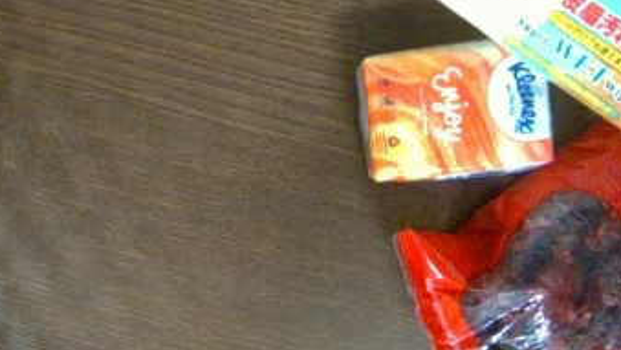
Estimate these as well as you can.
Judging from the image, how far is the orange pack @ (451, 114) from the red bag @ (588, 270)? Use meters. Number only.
0.085
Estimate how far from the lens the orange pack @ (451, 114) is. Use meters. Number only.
0.258
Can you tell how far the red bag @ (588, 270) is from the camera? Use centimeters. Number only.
26.2
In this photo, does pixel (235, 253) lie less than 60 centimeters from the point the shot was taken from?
yes
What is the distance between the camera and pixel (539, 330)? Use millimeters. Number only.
262
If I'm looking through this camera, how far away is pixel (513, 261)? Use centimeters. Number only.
26.4
